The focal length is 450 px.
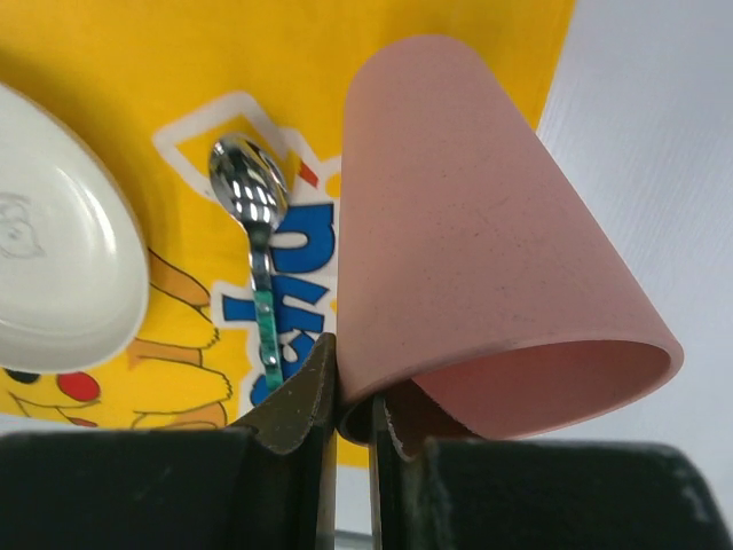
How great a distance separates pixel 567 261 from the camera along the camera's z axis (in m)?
0.095

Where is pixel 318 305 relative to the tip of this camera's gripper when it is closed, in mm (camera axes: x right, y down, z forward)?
(-27, -3, 141)

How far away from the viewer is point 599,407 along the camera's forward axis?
134 millimetres

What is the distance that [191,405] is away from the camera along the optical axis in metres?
0.348

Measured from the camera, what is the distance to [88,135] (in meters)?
0.242

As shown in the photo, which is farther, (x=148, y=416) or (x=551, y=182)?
(x=148, y=416)

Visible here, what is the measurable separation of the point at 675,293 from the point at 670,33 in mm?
146

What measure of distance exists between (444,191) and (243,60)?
0.511ft

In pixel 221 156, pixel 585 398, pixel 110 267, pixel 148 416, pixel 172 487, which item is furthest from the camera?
pixel 148 416

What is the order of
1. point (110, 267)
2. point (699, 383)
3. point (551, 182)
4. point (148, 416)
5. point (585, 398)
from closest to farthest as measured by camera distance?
1. point (551, 182)
2. point (585, 398)
3. point (110, 267)
4. point (699, 383)
5. point (148, 416)

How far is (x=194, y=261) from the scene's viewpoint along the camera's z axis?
27.8 cm

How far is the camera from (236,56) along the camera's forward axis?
21.7 centimetres

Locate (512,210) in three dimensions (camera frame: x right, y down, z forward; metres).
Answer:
(0.035, -0.016, 0.106)

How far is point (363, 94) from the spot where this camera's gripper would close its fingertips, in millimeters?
97

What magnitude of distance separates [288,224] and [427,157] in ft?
0.491

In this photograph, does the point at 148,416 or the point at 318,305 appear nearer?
the point at 318,305

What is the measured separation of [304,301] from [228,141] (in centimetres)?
11.2

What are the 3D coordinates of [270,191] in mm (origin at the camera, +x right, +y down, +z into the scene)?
(-50, -45, 234)

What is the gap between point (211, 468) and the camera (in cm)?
3.2

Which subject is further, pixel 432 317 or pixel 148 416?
pixel 148 416

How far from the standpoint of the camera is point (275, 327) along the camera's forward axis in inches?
11.64

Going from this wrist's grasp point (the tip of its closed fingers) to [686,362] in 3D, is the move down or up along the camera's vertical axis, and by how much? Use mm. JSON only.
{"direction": "down", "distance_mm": 35}

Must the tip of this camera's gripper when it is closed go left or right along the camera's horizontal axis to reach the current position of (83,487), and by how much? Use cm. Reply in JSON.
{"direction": "left", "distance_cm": 1.6}

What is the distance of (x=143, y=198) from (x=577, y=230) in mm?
239

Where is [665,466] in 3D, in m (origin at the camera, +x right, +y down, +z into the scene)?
(0.023, 0.014, 0.033)

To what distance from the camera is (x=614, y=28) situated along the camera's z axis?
20.0 cm
